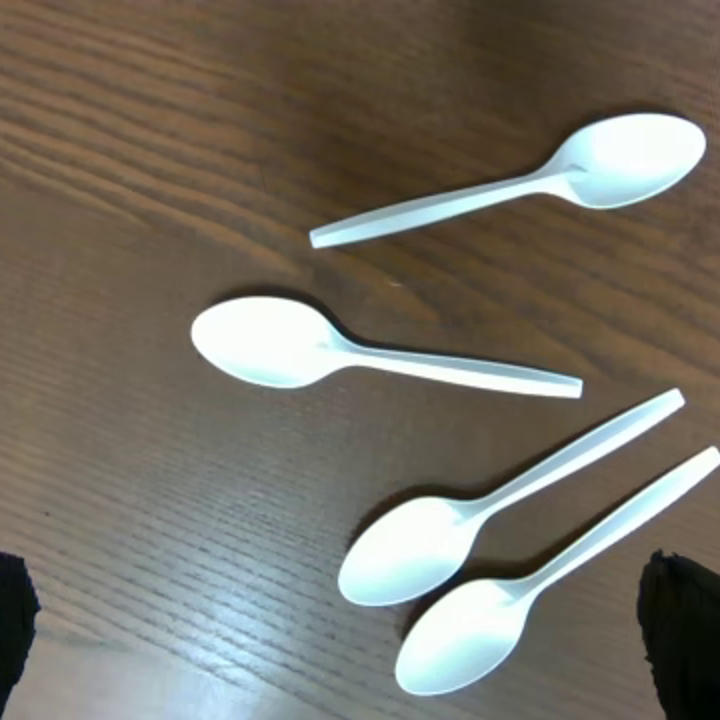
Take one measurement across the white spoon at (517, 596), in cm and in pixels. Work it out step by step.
Real span ≈ 17.1 cm
Opposite edges: (400, 684), (715, 448)
Span in pixels = sqrt((715 - 400)^2 + (684 - 448)^2) = 394 px
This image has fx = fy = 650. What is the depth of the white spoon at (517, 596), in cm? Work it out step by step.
Distance from the camera = focal length * real span / span in pixels = 650 * 17.1 / 394 = 28.2 cm
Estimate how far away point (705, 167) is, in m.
0.283
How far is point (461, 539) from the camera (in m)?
0.277
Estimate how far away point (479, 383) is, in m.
0.284
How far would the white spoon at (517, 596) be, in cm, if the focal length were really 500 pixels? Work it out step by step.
Distance from the camera = focal length * real span / span in pixels = 500 * 17.1 / 394 = 21.7 cm
